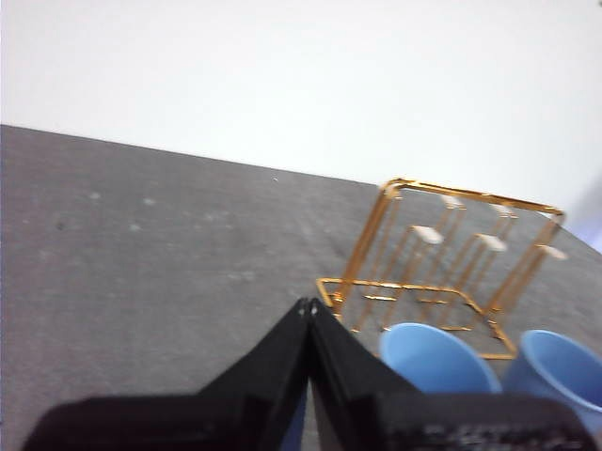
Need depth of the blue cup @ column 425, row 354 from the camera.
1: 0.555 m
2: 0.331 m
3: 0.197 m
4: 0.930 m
2
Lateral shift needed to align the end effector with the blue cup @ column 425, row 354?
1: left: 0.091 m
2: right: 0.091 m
2
